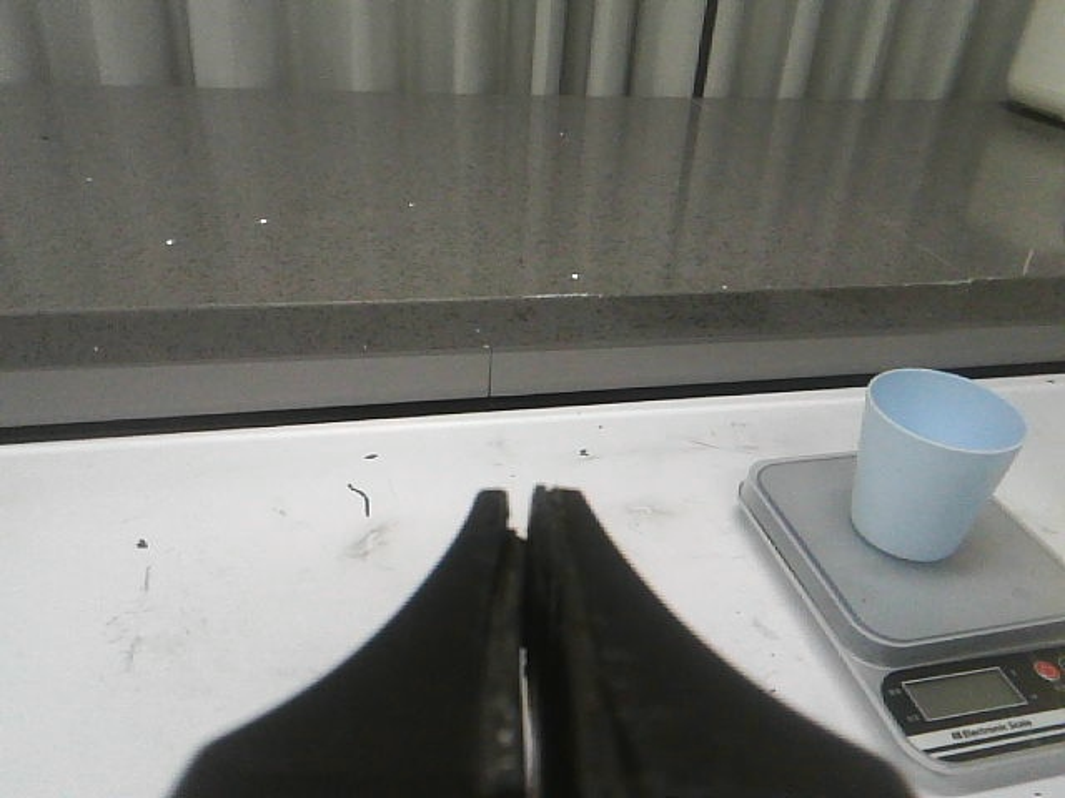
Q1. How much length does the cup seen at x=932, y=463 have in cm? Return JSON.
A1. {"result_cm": 10.1}

